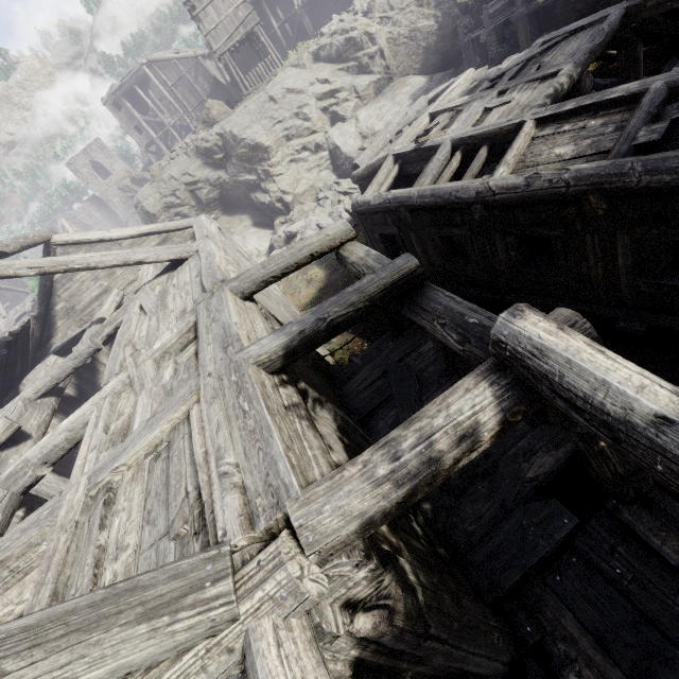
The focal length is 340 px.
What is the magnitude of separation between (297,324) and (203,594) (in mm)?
2646

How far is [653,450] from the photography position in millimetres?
1552

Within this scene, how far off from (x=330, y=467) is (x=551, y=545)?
2764 millimetres

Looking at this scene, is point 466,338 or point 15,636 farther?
point 466,338

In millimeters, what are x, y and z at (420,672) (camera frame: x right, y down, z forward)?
(731, 2996, 3059)

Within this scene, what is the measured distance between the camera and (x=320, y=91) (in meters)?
19.3

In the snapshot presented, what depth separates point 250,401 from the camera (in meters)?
3.22

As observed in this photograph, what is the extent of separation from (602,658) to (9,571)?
6422mm

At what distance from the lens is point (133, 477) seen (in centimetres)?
384

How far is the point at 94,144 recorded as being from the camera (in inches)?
1897

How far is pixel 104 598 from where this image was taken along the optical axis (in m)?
1.83

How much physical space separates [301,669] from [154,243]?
14.4 m

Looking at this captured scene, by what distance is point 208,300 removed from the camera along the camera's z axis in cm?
563

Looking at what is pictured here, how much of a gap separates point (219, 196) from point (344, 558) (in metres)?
23.2

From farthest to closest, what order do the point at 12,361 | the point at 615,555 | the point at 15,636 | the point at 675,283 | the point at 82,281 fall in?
the point at 82,281 → the point at 12,361 → the point at 675,283 → the point at 615,555 → the point at 15,636

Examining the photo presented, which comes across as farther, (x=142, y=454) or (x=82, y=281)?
(x=82, y=281)

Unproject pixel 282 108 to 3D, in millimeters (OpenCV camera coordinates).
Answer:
(-3237, -13158, 19359)

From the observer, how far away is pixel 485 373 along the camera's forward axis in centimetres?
231

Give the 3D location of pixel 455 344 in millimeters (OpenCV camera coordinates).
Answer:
(1218, 50, 3561)

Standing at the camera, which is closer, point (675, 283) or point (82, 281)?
point (675, 283)

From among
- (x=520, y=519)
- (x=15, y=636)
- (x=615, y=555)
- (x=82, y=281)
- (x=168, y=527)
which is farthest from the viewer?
(x=82, y=281)

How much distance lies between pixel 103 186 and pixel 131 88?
59.3 ft

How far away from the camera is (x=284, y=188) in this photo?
62.7 ft
